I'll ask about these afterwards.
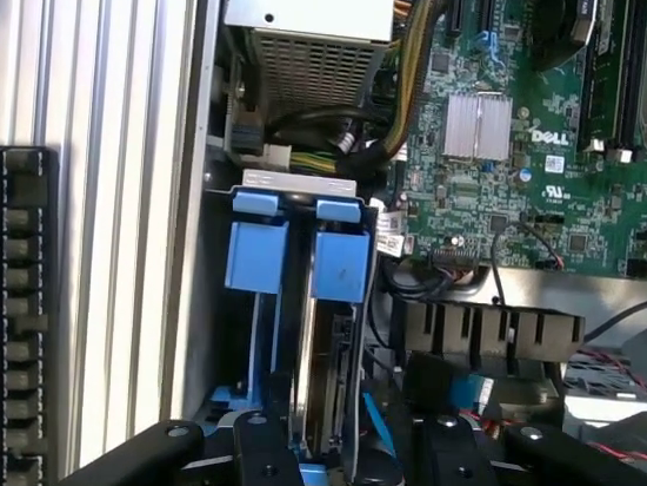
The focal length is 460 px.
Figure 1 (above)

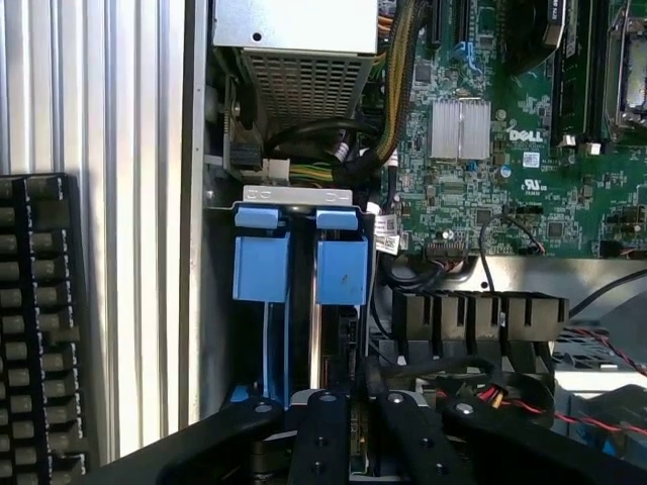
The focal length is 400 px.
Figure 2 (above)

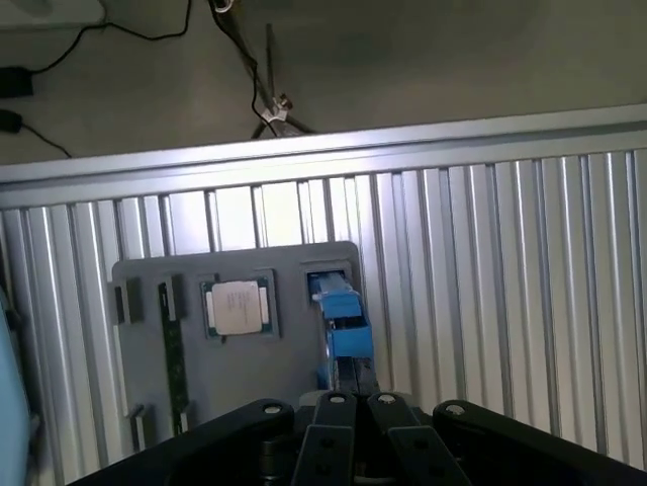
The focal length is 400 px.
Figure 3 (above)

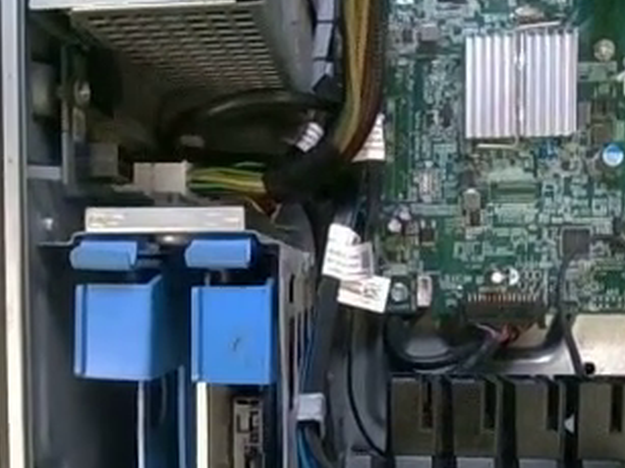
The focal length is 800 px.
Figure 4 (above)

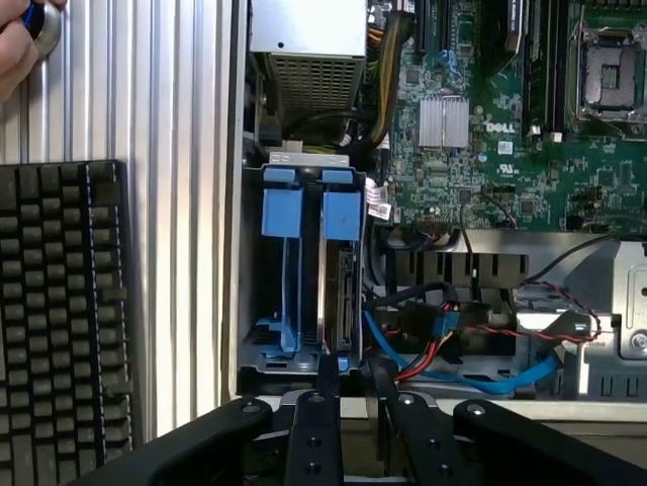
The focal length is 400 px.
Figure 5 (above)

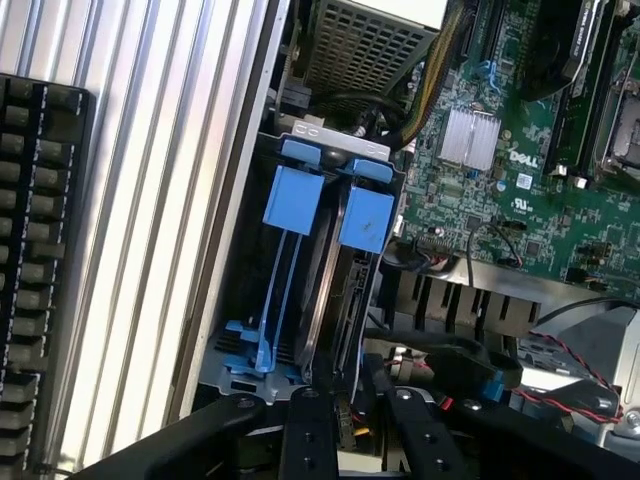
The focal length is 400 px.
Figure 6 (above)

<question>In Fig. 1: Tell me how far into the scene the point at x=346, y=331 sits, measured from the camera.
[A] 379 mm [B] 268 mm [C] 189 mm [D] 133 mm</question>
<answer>C</answer>
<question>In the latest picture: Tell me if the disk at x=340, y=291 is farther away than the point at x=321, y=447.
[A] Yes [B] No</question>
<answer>A</answer>
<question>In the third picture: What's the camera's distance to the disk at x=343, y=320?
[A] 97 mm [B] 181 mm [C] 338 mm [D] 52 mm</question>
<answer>B</answer>
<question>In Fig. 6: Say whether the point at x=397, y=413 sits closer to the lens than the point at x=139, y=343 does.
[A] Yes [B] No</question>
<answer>A</answer>
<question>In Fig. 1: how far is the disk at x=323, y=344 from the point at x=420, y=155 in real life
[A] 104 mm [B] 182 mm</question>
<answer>B</answer>
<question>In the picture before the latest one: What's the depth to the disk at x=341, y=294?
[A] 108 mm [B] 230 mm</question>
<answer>B</answer>
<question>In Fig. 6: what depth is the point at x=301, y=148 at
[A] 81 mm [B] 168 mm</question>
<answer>B</answer>
